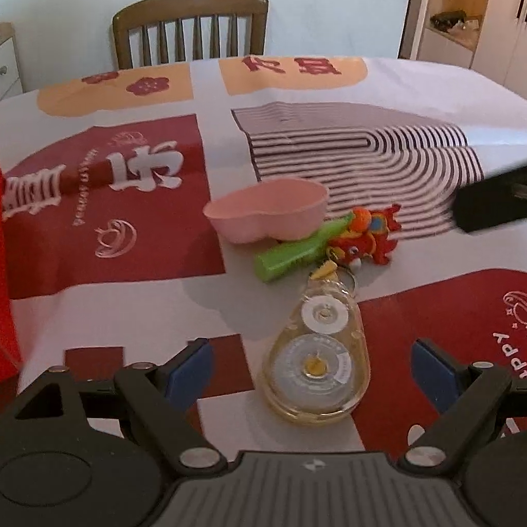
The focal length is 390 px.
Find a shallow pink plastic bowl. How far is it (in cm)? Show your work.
Pixel: (287, 210)
Edges: (204, 214), (326, 206)
Apparent size = √((326 − 204)² + (214 − 206)²) = 122 px
Actual size ≈ 7.1 cm
Distance from the camera = focal length × actual size / apparent size = 390 × 7.1 / 122 = 22.7 cm
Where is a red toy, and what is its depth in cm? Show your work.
Pixel: (367, 235)
Edges: (362, 207), (364, 257)
Apparent size = √((364 − 362)² + (257 − 207)²) = 50 px
Actual size ≈ 2.9 cm
Distance from the camera = focal length × actual size / apparent size = 390 × 2.9 / 50 = 22.6 cm
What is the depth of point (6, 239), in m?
0.206
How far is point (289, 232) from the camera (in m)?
0.216
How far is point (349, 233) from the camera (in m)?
0.226
